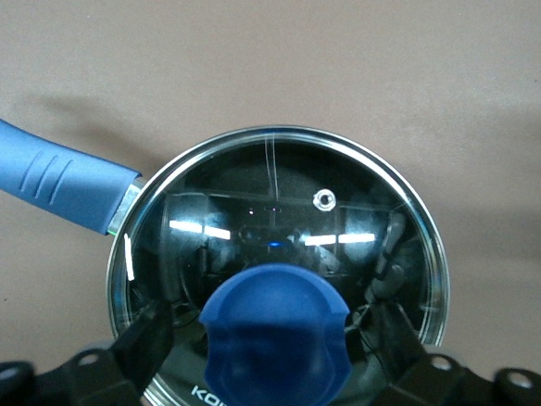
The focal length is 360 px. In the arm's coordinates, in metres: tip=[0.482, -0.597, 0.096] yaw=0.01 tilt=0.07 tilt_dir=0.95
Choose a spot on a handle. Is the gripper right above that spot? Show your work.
Handle: pixel (81, 187)
Going straight down, the gripper lands at: (276, 323)
Gap right in the image ≈ -0.094 m
Gap up in the image ≈ 0.063 m
Image right, in the arm's axes = (cos(yaw), sin(yaw)) = (cos(0.01), sin(0.01)) = (1.000, 0.010)
Image up, in the arm's axes = (-sin(yaw), cos(yaw)) = (-0.010, 1.000)
Move = gap right × image right + gap up × image up = -0.094 × (1.000, 0.010) + 0.063 × (-0.010, 1.000) = (-0.095, 0.062) m
Goal = tip + move = (0.482, -0.597) + (-0.095, 0.062) = (0.387, -0.535) m
Distance to move = √((-0.095)² + 0.062²) = 0.113 m
Lined up (within 0.02 m)? 0.113 ≥ 0.02, so no
